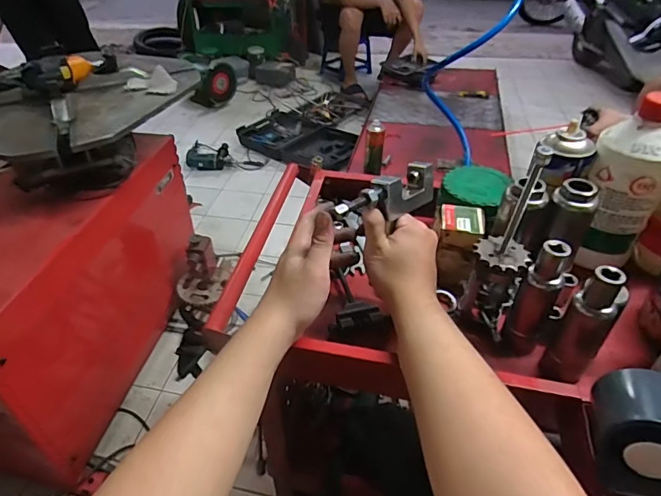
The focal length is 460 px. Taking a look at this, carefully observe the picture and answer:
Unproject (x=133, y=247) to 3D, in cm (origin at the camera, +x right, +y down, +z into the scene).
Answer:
(-65.5, -0.3, 146.2)

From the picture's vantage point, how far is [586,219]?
1.811 ft

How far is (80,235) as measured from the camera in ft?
3.17

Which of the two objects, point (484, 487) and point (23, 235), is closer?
point (484, 487)

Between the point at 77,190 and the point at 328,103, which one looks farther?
the point at 328,103

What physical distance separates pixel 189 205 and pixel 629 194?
4.019 ft

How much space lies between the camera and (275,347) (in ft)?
1.37

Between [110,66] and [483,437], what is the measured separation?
1.20 meters

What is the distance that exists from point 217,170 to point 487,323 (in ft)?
6.36

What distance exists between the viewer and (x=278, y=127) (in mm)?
2594

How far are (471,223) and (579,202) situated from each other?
11.6cm

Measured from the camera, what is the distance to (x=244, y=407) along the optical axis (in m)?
0.38

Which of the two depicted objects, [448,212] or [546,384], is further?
[448,212]

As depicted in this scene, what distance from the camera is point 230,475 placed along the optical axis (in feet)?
1.18

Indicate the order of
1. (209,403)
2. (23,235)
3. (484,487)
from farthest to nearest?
(23,235) → (209,403) → (484,487)

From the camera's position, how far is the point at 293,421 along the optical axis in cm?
72.7

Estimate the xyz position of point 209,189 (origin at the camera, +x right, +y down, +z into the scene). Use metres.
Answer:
(-0.598, -0.286, 2.195)

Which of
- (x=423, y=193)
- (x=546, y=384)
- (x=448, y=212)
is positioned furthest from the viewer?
(x=448, y=212)

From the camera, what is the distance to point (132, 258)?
1478mm

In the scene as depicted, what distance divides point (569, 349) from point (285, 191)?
1.423 ft

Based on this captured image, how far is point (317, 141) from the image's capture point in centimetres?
246.6

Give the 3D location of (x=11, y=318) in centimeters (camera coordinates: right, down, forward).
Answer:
(-60.5, 13.4, 82.0)

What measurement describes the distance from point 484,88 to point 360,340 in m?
2.45
